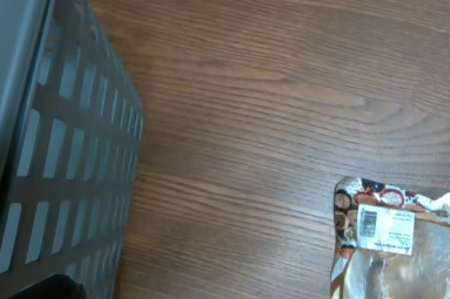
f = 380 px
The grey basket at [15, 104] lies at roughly 10.2 centimetres from the camera.
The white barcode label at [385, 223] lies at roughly 34.2 centimetres from the camera.
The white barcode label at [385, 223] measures 4.7 centimetres across.
